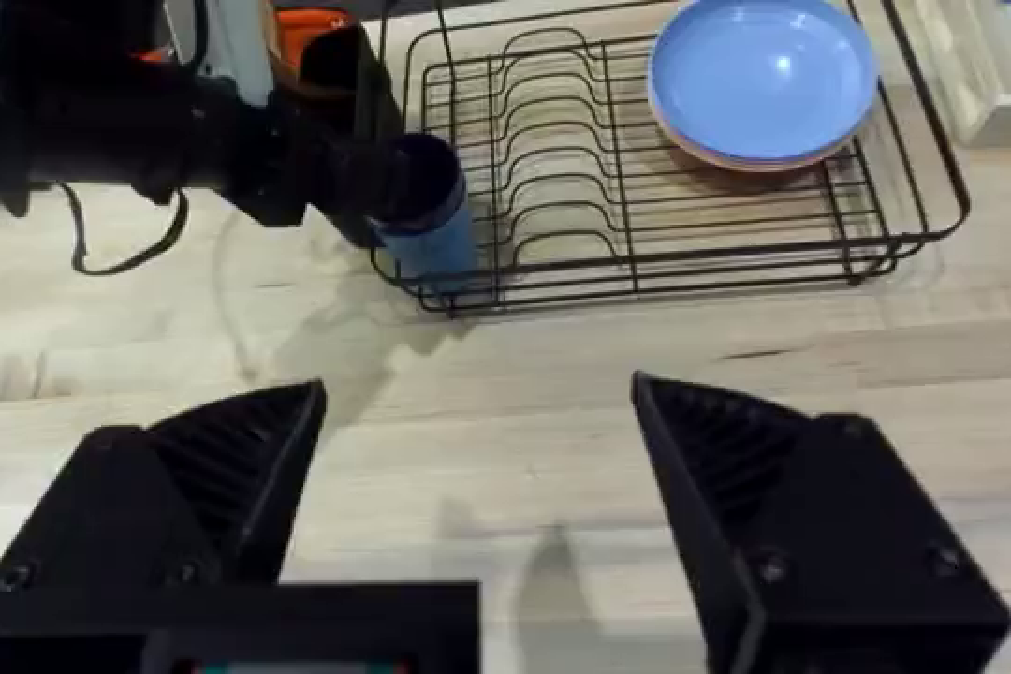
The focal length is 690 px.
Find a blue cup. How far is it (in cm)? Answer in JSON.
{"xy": [420, 223], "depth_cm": 45.1}
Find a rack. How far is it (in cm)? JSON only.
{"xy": [613, 221], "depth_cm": 58.0}
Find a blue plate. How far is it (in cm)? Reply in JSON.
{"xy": [762, 68], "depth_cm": 58.1}
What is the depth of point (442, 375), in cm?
55.0
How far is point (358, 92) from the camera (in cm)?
51.9
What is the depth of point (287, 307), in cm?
60.0
